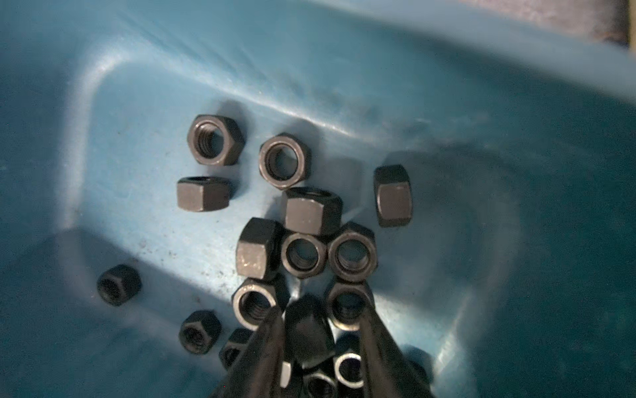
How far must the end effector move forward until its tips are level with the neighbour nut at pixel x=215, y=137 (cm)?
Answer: 4.1 cm.
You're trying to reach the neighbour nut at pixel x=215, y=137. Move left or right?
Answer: Left.
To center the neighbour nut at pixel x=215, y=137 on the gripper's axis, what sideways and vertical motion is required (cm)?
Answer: 4.9 cm left, then 6.4 cm up.
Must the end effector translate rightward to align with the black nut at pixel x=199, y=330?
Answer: Nope.
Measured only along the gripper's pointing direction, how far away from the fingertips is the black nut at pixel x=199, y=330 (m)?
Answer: 0.010 m.
